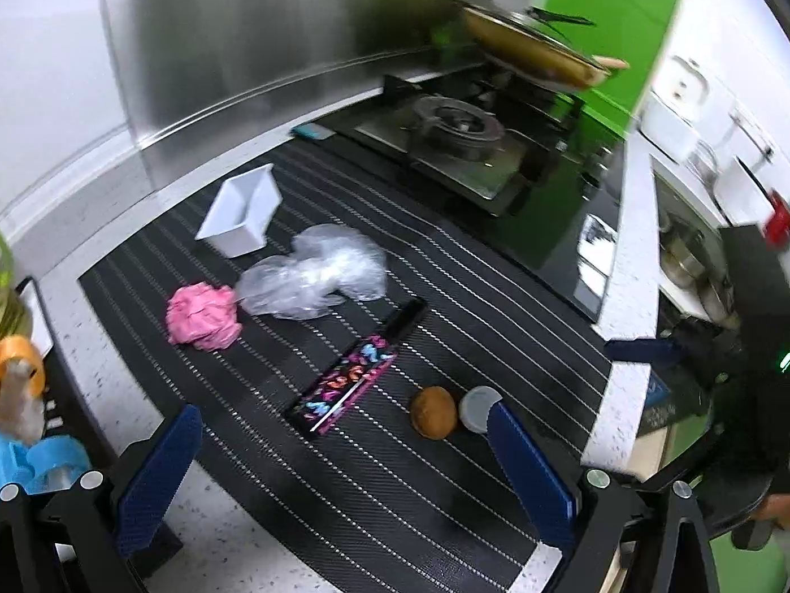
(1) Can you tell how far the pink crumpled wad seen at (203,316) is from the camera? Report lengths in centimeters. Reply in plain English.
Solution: Close to 21.2 centimeters.
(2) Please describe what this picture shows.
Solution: The picture shows a kitchen counter beside a gas hob, with several small objects laid out on a dark mat and gripper fingers visible at the edges.
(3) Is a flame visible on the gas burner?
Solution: No, no flame is visible.
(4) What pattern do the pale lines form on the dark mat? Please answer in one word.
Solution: Stripes
